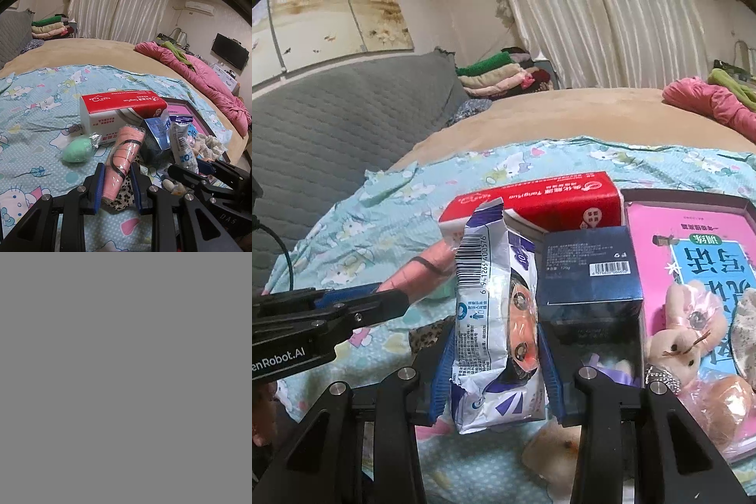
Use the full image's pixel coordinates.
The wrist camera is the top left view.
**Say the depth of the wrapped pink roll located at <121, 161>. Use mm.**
approximately 114 mm

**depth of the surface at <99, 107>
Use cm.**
approximately 19 cm

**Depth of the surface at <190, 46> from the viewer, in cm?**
approximately 210 cm

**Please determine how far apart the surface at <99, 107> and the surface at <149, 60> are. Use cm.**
approximately 90 cm

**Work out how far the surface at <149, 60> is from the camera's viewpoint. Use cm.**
approximately 89 cm

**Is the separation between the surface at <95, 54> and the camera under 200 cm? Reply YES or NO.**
YES

